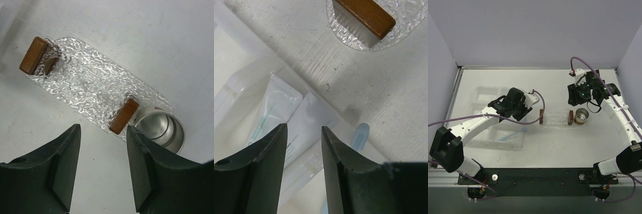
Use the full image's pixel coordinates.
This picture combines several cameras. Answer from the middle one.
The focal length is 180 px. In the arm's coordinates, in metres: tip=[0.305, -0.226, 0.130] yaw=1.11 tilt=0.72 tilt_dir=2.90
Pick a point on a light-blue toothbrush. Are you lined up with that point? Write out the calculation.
Light-blue toothbrush: pixel (360, 135)
Going straight down, the gripper lands at: (316, 111)
Error right in the image ≈ 0.052 m
Error up in the image ≈ -0.026 m
Image right, in the arm's axes = (cos(yaw), sin(yaw)) = (cos(1.11), sin(1.11)) = (0.445, 0.896)
Image up, in the arm's axes = (-sin(yaw), cos(yaw)) = (-0.896, 0.445)
Move = error right * image right + error up * image up = 0.052 * (0.445, 0.896) + (-0.026) * (-0.896, 0.445) = (0.046, 0.035) m
Goal = tip + move = (0.305, -0.226) + (0.046, 0.035) = (0.351, -0.191) m
Length of the move = sqrt(0.046^2 + 0.035^2) = 0.058 m
Lined up (within 0.02 m)? 0.058 >= 0.02, so no
